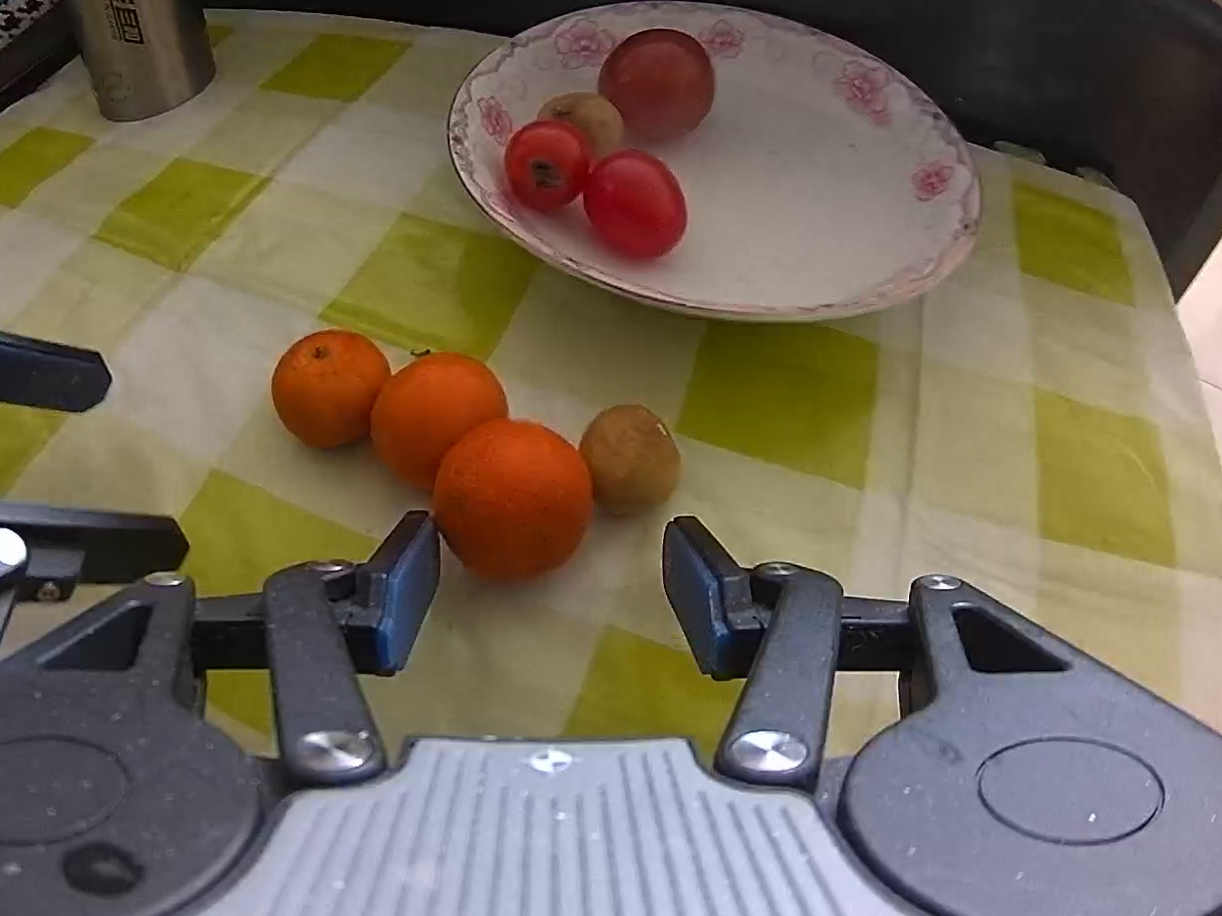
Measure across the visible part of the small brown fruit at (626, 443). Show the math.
Real size ≈ 2.7 cm
Opposite edges: (614, 406), (649, 511)
Apparent size = √((649 − 614)² + (511 − 406)²) = 111 px
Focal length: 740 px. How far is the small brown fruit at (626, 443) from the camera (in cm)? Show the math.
Depth = focal length × real size / apparent size = 740 × 2.7 / 111 = 18.0 cm
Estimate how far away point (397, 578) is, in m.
0.105
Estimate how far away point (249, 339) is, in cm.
21.6
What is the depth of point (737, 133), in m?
0.273
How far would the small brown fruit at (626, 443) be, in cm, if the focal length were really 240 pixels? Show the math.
Depth = focal length × real size / apparent size = 240 × 2.7 / 111 = 5.8 cm
